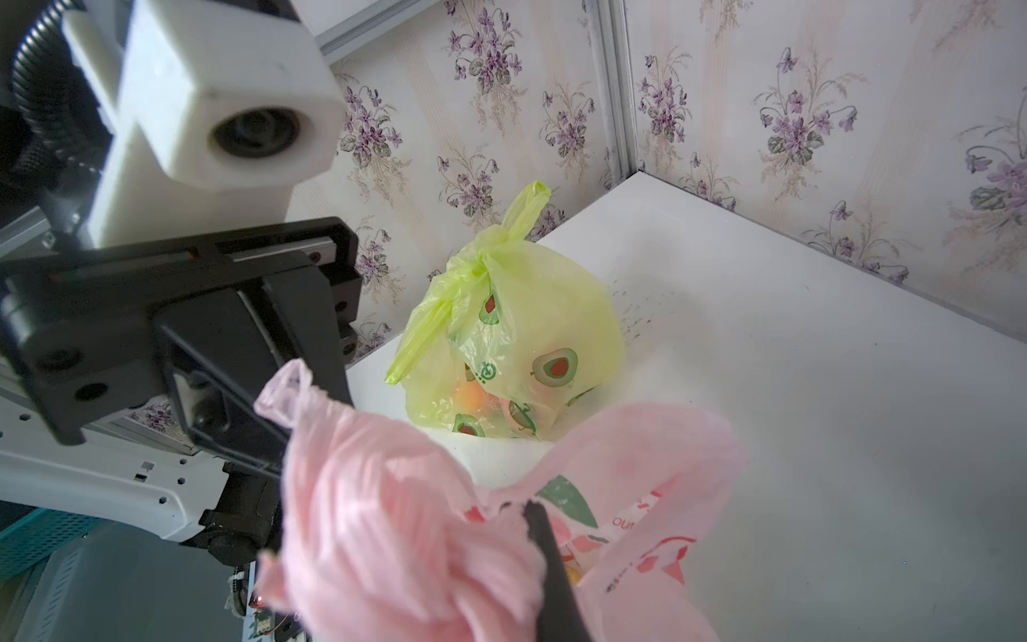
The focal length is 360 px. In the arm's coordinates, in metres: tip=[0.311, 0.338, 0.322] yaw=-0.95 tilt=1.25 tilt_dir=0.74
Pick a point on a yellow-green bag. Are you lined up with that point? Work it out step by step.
Yellow-green bag: pixel (511, 342)
Spot straight below the gripper: below the picture
Offset right in the picture ≈ -0.062 m
Offset up in the picture ≈ 0.202 m
Picture right, in the arm's axes = (cos(yaw), sin(yaw)) = (cos(-0.95), sin(-0.95)) = (0.582, -0.813)
Picture up, in the arm's axes = (-sin(yaw), cos(yaw)) = (0.813, 0.582)
Move = offset right × picture right + offset up × picture up = -0.062 × (0.582, -0.813) + 0.202 × (0.813, 0.582) = (0.128, 0.168) m
Goal = tip + move = (0.311, 0.338) + (0.128, 0.168) = (0.439, 0.506) m
Length of the move = √(0.128² + 0.168²) = 0.211 m
Lined up (within 0.02 m)? 0.211 ≥ 0.02, so no
